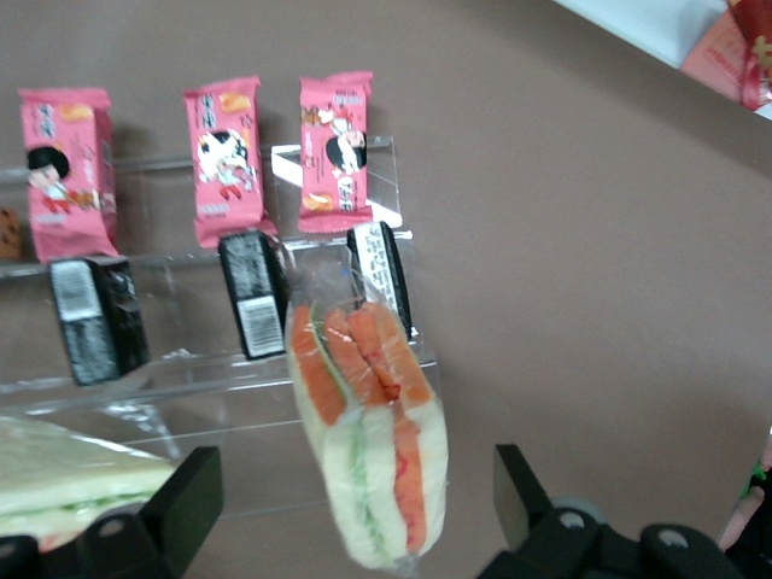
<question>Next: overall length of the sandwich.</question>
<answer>20.5 cm</answer>
